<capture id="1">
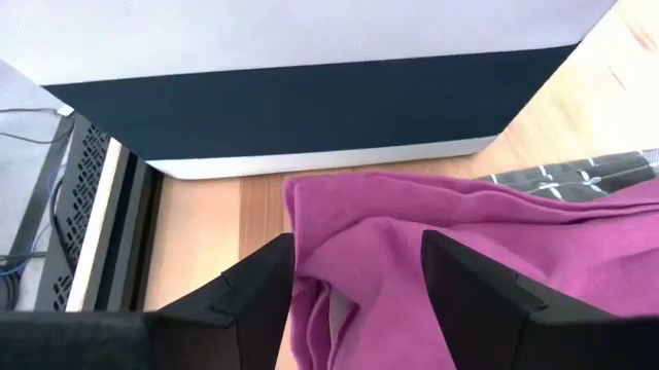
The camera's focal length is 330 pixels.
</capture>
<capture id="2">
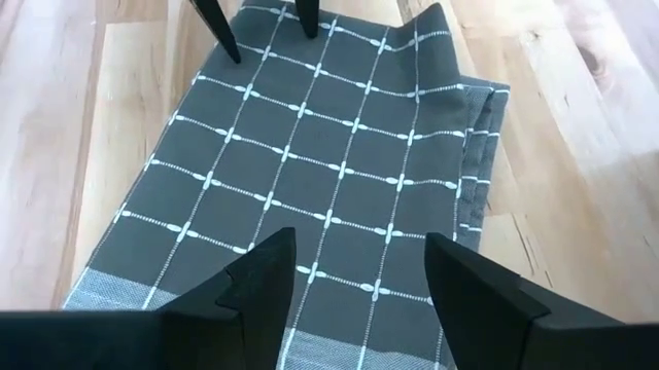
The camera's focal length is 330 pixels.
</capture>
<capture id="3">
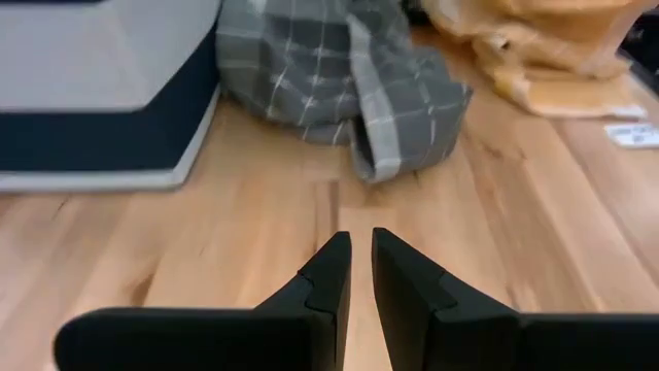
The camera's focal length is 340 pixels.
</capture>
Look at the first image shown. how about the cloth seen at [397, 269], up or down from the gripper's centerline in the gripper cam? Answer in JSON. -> {"answer": "down"}
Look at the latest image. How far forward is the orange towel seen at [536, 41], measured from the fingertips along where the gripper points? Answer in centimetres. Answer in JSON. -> {"answer_cm": 32.1}
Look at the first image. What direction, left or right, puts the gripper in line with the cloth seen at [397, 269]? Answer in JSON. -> {"answer": "right"}
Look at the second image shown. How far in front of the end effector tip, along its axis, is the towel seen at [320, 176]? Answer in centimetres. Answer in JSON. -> {"answer_cm": 9.2}
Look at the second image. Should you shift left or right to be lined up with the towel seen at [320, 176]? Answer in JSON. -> {"answer": "left"}
